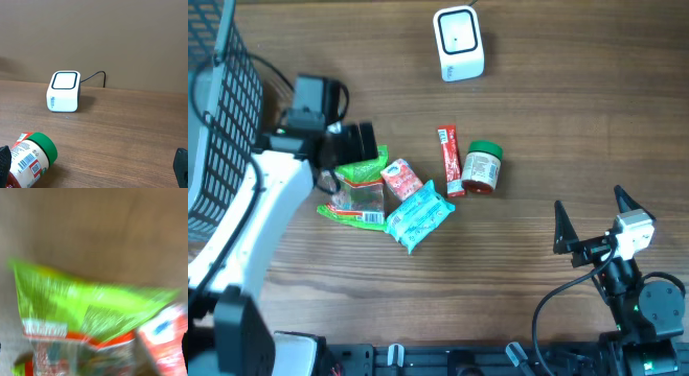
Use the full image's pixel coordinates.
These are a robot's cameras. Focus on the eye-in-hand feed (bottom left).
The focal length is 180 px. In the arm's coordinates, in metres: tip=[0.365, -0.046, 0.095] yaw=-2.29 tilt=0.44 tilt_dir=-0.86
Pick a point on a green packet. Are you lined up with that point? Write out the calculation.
Green packet: pixel (79, 308)
Going straight down, the gripper lands at: (84, 307)
Error right in the image ≈ -0.005 m
Error up in the image ≈ -0.002 m
Image right, in the arm's axes = (cos(yaw), sin(yaw)) = (cos(-2.29), sin(-2.29)) = (-0.659, -0.752)
Image up, in the arm's axes = (-sin(yaw), cos(yaw)) = (0.752, -0.659)
Move = error right × image right + error up × image up = -0.005 × (-0.659, -0.752) + (-0.002) × (0.752, -0.659) = (0.002, 0.005) m
Target = tip + move = (0.365, -0.046) + (0.002, 0.005) = (0.367, -0.041) m
Distance to move = √(0.002² + 0.005²) = 0.005 m
Lined up (within 0.02 m)? 0.005 < 0.02, so yes
